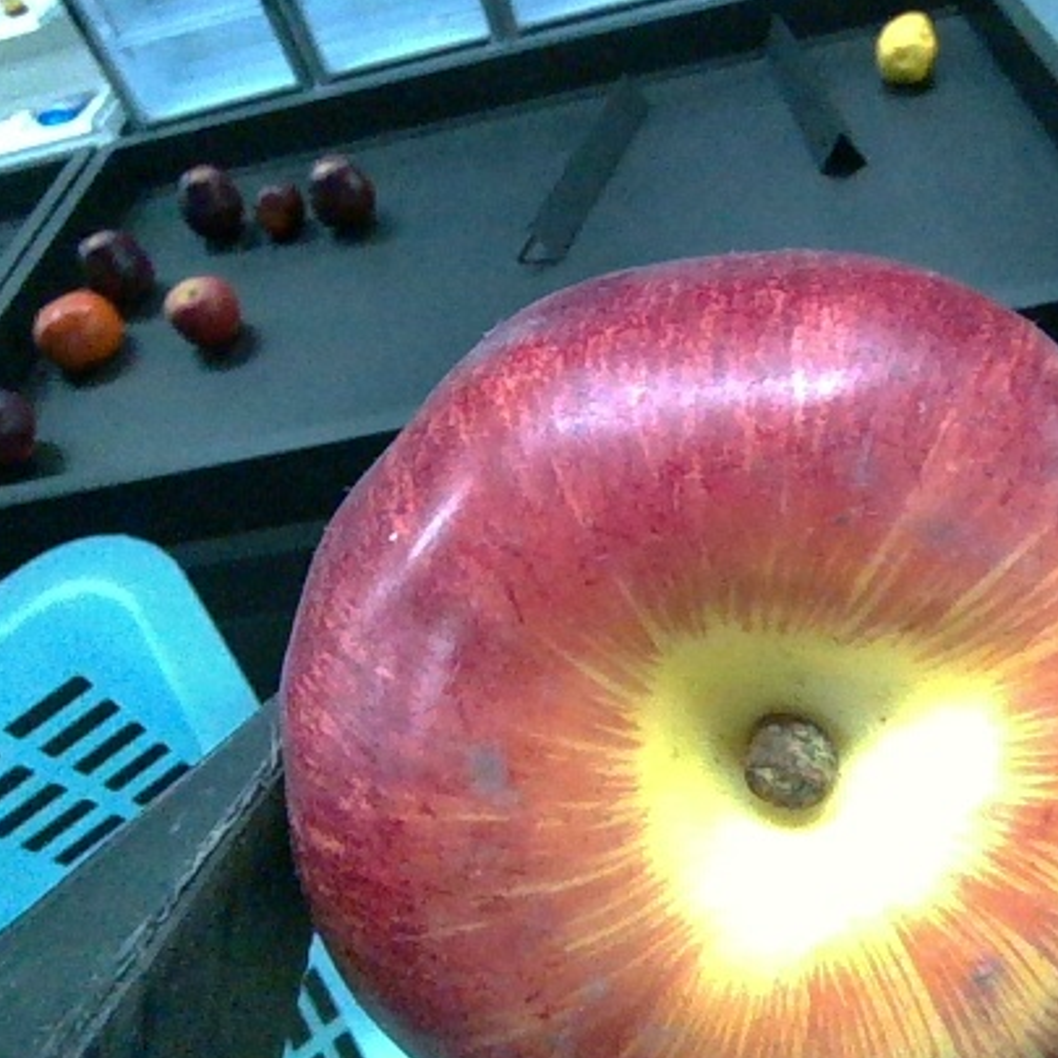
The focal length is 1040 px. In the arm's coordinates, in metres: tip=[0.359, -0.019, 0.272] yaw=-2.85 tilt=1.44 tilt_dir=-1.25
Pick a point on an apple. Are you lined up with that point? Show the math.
Apple: at (766, 675)
Where the gripper would land if lowered straight down: (729, 710)
Gap right in the image ≈ 0.006 m
Gap up in the image ≈ -0.018 m (as if seen from straight overhead; perspective puts the point's pixel above the landing spot)
Image right, in the arm's axes = (cos(yaw), sin(yaw)) = (cos(-2.85), sin(-2.85)) = (-0.958, -0.287)
Image up, in the arm's axes = (-sin(yaw), cos(yaw)) = (0.287, -0.958)
Move = gap right × image right + gap up × image up = 0.006 × (-0.958, -0.287) + (-0.018) × (0.287, -0.958) = (-0.011, 0.016) m
New position = tip + move = (0.359, -0.019) + (-0.011, 0.016) = (0.348, -0.003) m
Distance to move = √((-0.011)² + 0.016²) = 0.019 m
Lined up (within 0.02 m)? 0.019 < 0.02, so yes
